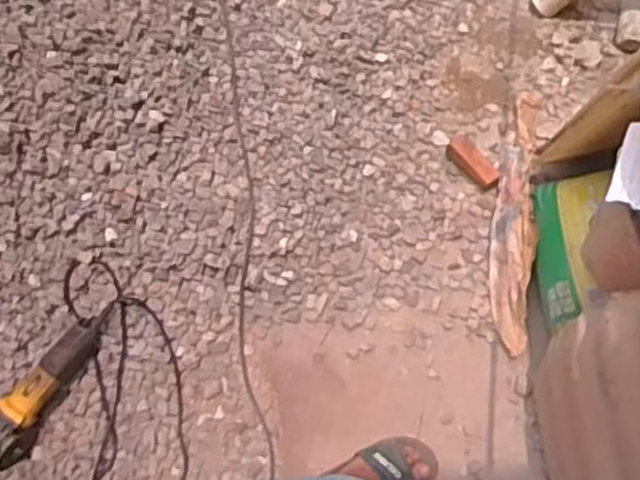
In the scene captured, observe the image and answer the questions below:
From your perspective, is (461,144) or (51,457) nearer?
(51,457)

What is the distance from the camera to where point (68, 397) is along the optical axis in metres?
1.432

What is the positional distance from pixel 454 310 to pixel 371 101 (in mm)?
508

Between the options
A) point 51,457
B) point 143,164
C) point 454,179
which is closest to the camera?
point 51,457

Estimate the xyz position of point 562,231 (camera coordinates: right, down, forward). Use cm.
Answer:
(47.6, -1.8, 145.7)

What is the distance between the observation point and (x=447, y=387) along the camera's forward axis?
4.998 feet

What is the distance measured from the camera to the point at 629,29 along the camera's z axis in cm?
177.9

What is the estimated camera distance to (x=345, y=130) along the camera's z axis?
5.440 feet

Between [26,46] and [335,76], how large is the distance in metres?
0.635

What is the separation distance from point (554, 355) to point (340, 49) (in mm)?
806

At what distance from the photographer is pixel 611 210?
1.269 m

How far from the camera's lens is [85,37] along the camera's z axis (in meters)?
1.486

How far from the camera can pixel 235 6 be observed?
1.623 m

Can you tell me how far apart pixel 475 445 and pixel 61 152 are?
3.255 feet

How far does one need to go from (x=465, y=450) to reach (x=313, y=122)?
755 mm

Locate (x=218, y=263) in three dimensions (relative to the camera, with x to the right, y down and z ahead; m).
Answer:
(-0.209, 0.049, 1.546)

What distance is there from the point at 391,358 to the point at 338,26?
2.435 feet

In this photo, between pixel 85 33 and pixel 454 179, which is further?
pixel 454 179

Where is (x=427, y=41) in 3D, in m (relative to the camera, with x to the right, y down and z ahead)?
(0.256, -0.471, 1.769)

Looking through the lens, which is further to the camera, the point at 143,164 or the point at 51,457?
the point at 143,164

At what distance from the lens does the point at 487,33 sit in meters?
1.803

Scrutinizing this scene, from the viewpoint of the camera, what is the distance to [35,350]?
56.90 inches

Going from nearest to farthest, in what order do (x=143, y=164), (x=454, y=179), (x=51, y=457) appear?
(x=51, y=457), (x=143, y=164), (x=454, y=179)
